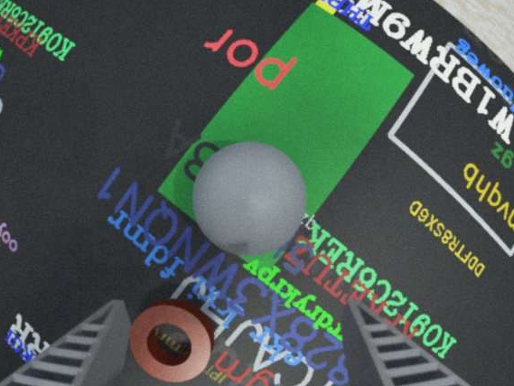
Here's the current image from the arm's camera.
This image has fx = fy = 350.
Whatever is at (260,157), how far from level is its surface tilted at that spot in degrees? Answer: 41°
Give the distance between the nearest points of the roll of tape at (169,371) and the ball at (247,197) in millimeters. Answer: 52 millimeters
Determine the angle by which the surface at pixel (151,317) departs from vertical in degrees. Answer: 90°
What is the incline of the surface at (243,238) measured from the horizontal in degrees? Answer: 40°
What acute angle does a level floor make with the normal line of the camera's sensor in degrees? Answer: 87°
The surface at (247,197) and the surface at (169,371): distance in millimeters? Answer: 139 millimeters
